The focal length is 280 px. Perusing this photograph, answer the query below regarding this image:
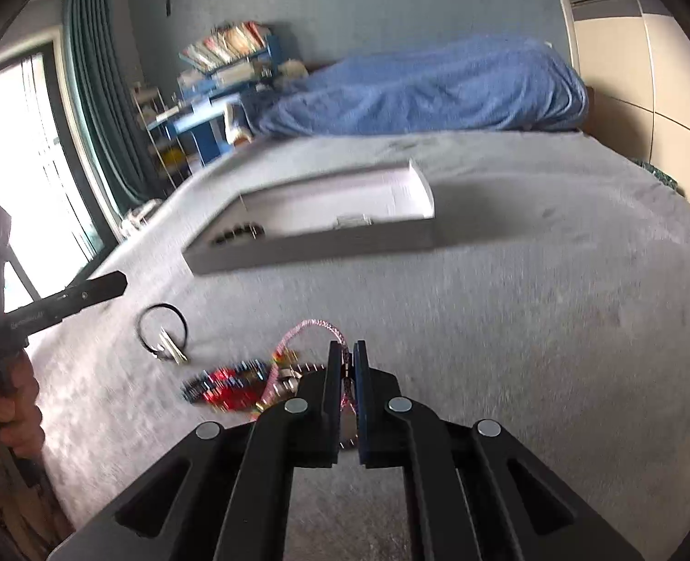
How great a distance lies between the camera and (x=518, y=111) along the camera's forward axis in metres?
0.631

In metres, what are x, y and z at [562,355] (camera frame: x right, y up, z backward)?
(0.147, -0.050, -0.144)

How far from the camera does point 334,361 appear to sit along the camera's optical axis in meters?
0.104

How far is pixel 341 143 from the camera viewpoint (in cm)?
76.1

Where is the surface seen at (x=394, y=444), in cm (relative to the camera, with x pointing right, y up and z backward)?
(1.3, -4.2, -6.3)

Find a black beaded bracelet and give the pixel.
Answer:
[238, 233]

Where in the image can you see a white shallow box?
(422, 188)

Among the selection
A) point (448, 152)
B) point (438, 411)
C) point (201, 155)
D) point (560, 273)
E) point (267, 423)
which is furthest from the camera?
point (201, 155)

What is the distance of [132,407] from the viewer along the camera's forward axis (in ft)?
0.573

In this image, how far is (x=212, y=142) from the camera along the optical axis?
5.777ft

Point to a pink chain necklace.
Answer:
(311, 327)

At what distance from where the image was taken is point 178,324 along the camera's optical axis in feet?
0.837

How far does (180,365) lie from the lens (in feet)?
0.685

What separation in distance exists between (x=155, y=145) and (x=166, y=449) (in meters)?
2.341

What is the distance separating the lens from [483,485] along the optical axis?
4.7 centimetres

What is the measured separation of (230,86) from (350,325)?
1.452 meters

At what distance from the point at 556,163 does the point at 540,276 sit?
0.418m

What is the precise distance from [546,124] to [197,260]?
3.321 feet

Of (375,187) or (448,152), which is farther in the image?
(448,152)

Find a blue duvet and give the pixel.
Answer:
[422,92]

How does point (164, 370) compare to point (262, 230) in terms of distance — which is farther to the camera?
point (262, 230)
